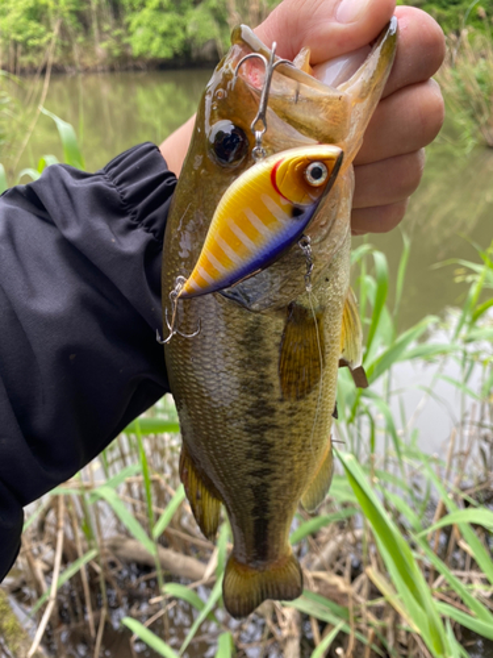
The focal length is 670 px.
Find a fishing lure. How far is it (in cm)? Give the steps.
Location: (260, 209)
Endpoints: (187, 336), (289, 62)
Span in the image = √((289 - 187)² + (336 - 62)²) = 292 px
True span ≈ 10.4 cm
Distance from the camera = focal length · true span / span in the image = 670 · 10.4 / 292 = 23.9 cm
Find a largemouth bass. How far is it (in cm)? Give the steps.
Location: (263, 315)
Endpoints: (242, 615), (284, 67)
Span in the image = √((284 - 242)² + (615 - 67)²) = 550 px
True span ≈ 26.8 cm
Distance from the camera = focal length · true span / span in the image = 670 · 26.8 / 550 = 32.6 cm
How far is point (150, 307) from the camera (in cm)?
36.3
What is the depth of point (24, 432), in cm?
34.2
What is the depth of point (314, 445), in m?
0.363
